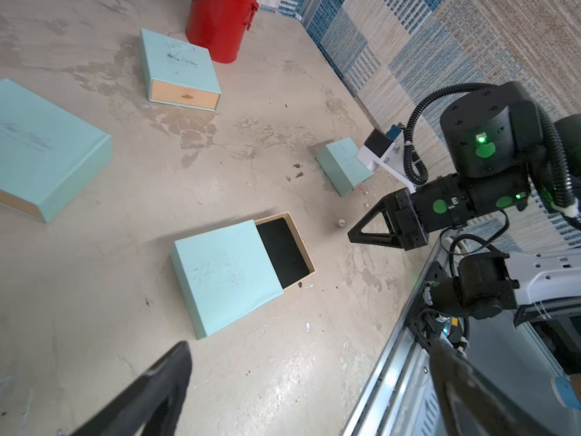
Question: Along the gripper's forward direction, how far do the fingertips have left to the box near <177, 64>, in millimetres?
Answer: 325

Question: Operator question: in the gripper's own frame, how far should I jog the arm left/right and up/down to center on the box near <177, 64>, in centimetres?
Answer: left 18.7; up 10.5

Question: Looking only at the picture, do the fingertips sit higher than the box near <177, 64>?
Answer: no

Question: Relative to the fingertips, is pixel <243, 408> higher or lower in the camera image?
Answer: lower

